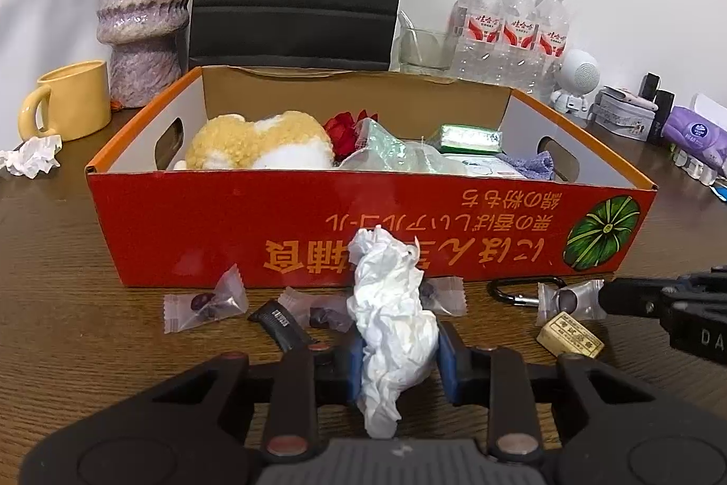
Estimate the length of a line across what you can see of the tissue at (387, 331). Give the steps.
True span: about 2.5 cm
Edges: (361, 334), (437, 326)
Apparent span = sqrt((437 - 361)^2 + (334 - 326)^2) = 76 px
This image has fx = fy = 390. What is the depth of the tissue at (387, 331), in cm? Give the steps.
Depth = focal length * true span / apparent span = 390 * 2.5 / 76 = 12.8 cm
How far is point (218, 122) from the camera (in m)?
0.24
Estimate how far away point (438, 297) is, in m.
0.20
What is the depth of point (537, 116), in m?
0.36
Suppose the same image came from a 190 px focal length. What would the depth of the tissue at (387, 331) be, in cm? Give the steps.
Depth = focal length * true span / apparent span = 190 * 2.5 / 76 = 6.2 cm
